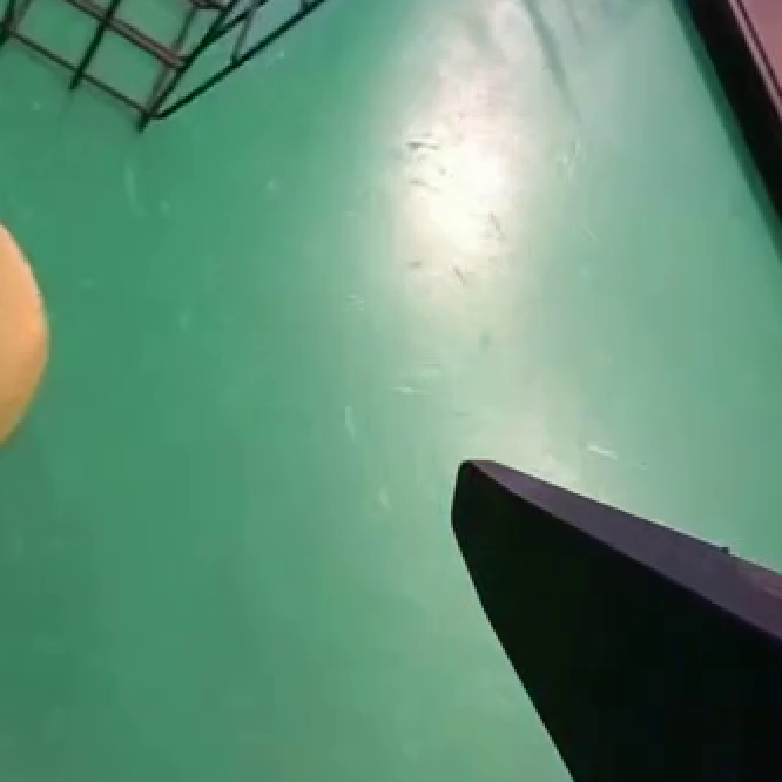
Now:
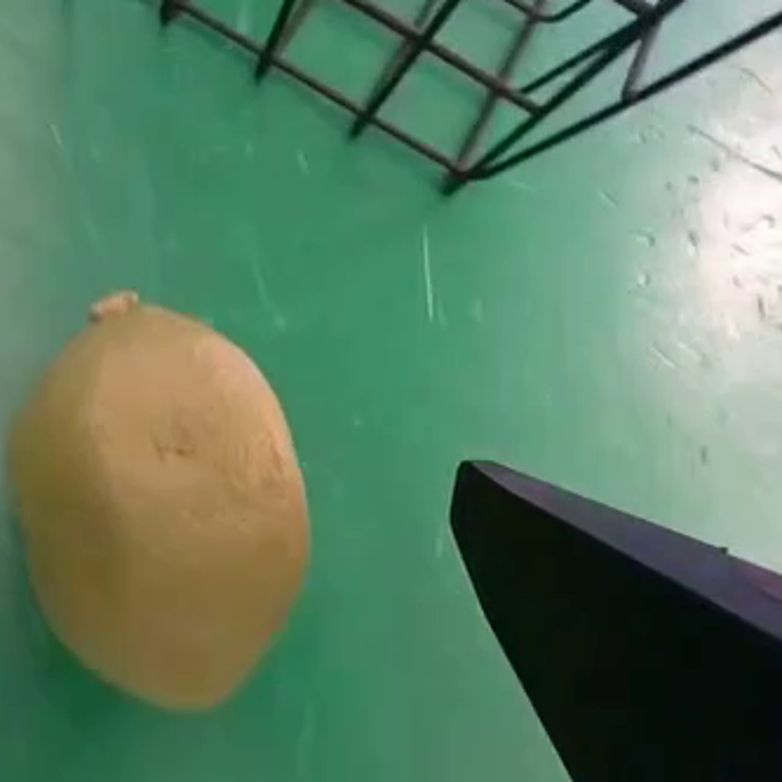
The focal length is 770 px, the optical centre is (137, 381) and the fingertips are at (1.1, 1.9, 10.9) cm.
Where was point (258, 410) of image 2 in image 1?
[10, 256]
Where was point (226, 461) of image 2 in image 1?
out of view
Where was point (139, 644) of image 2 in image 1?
out of view
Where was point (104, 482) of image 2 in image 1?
out of view
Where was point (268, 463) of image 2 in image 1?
[18, 285]
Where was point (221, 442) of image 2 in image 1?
out of view
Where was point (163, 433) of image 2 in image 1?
out of view
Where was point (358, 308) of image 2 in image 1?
[82, 207]
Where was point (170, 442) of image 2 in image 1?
out of view
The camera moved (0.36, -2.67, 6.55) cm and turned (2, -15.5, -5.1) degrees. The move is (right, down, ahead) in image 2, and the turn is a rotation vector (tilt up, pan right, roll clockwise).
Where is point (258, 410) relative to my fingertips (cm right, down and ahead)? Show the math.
In image 1: (10, 256)
Lens distortion: small
Without the rotation = (10, 256) rotated by (-2, 15.5, 5.1) degrees = (230, 283)
Parallax in y = 283 - 410 = -127 px
Pixels from centre = 283 - 381 = -98 px
Depth = (focal length * move down - pixels from centre * move ahead) / parallax = (770 * (-2.67) - (-98) * 6.55) / (-127) = (-2055.9 - (-641.9)) / (-127) = -1414 / (-127) = 11.1 cm
Right of the camera = (x - centre x) * depth / focal length = (258 - 137) * 11.1 / 770 = 1.7 cm
Down from the camera = (y - centre y) * depth / focal length = (410 - 381) * 11.1 / 770 = 0.4 cm
Offset = (right, down, depth) - fingertips = (1.7, 0.4, 11.1) - (1.1, 1.9, 10.9) = (0.6, -1.5, 0.2) cm
Is that point where the fingertips would close? maybe
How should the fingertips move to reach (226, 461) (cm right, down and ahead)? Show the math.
In image 1: out of view, so can't triangulate
Depth: about 10.4 cm
Right of the camera = (x - centre x) * depth / focal length = (226 - 137) * 10.4 / 770 = 1.2 cm
Down from the camera = (y - centre y) * depth / focal length = (461 - 381) * 10.4 / 770 = 1.1 cm
Offset = (right, down, depth) - fingertips = (1.2, 1.1, 10.4) - (1.1, 1.9, 10.9) = (0.1, -0.8, -0.5) cm
Is that point where the fingertips would close? yes
